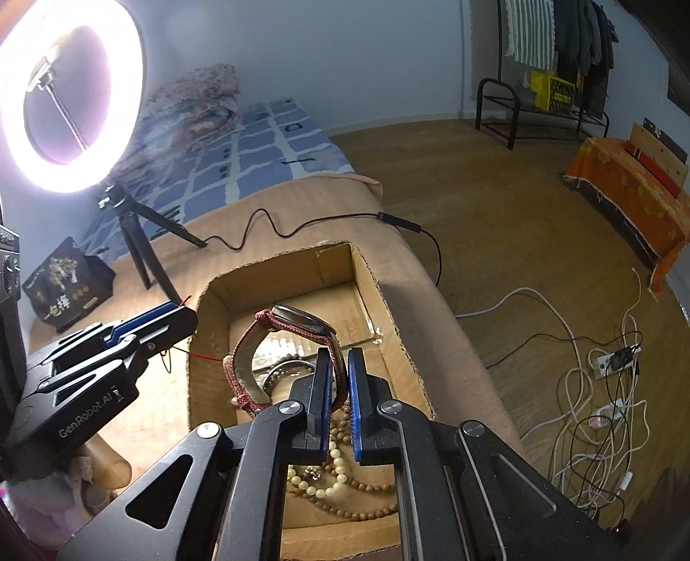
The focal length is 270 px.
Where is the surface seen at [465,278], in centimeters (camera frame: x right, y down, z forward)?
(34.6, -2.2, 67.0)

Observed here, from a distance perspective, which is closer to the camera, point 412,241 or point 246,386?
point 246,386

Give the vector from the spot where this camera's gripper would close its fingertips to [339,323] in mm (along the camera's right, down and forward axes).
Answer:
(-1, 0, 138)

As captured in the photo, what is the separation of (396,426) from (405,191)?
3.306 ft

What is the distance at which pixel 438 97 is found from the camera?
133.9 centimetres

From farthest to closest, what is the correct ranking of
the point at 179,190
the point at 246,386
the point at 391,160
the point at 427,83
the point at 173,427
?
1. the point at 427,83
2. the point at 391,160
3. the point at 179,190
4. the point at 173,427
5. the point at 246,386

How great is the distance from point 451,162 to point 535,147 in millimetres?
735

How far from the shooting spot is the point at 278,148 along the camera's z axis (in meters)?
0.651

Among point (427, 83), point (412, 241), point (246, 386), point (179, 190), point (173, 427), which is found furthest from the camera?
point (427, 83)

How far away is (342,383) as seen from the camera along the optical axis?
0.110 metres

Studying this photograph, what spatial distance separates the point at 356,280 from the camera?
11.18 inches

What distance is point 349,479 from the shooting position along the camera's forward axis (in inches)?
6.89

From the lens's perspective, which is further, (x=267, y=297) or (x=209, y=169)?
(x=209, y=169)

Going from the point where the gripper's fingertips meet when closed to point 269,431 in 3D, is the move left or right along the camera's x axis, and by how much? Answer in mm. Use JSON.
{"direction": "left", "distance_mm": 21}

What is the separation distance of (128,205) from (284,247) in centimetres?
23.2

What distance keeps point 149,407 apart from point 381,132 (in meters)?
1.620

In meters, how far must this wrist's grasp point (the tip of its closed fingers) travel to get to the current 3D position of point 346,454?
0.119

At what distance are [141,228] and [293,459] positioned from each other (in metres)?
0.348

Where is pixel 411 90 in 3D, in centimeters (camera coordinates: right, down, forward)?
(45.2, -122.8, 128.7)

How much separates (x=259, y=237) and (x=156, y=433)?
31.2cm

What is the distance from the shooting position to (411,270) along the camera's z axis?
1.047 ft

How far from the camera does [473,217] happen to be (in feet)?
2.691

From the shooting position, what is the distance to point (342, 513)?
15.6 centimetres

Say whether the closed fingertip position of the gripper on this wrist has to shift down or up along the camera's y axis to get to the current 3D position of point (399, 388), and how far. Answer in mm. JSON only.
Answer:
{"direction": "down", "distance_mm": 48}

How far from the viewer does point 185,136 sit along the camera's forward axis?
2.529ft

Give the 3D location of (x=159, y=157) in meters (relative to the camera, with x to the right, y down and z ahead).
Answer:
(-0.717, -0.514, 0.784)

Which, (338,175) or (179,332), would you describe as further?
(338,175)
